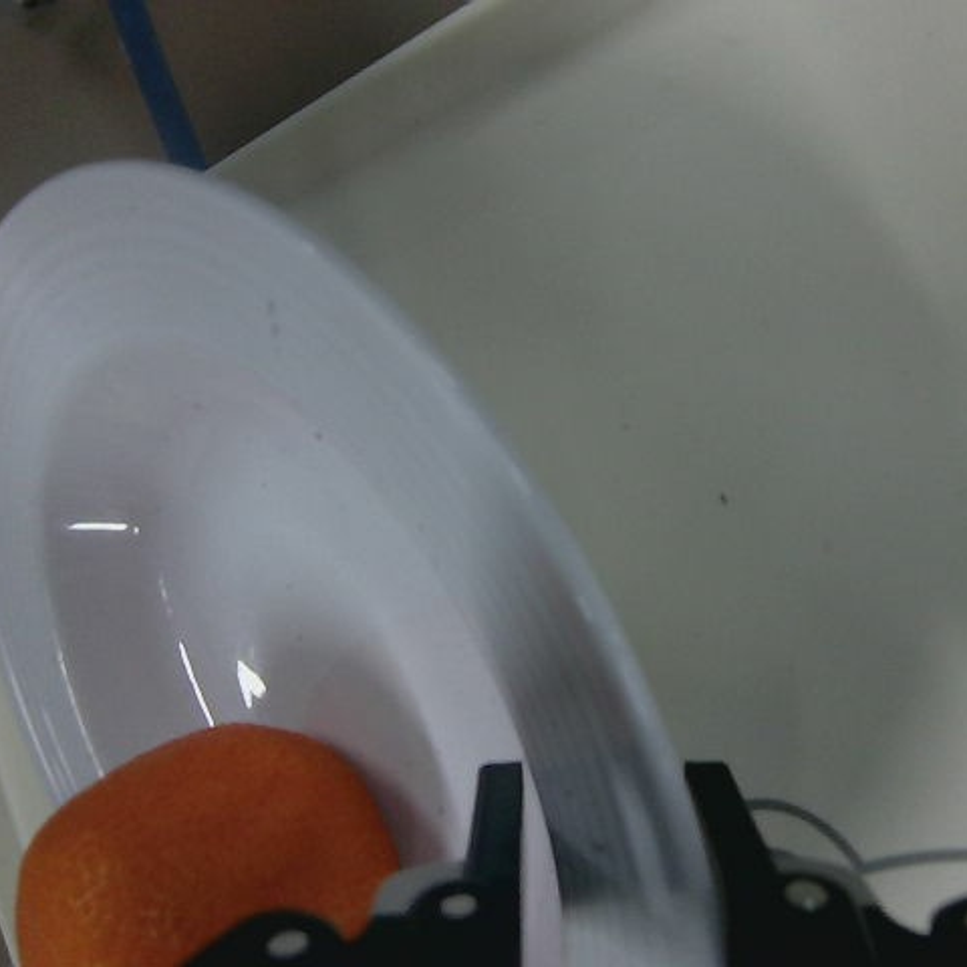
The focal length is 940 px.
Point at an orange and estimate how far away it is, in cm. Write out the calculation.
Location: (230, 824)
Edges: (20, 876), (380, 814)
Span in pixels = sqrt((380 - 20)^2 + (876 - 814)^2) = 365 px
True span: about 6.9 cm
Depth = focal length * true span / span in pixels = 940 * 6.9 / 365 = 17.8 cm
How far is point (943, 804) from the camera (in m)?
0.16
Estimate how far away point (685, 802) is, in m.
0.12
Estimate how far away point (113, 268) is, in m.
0.17
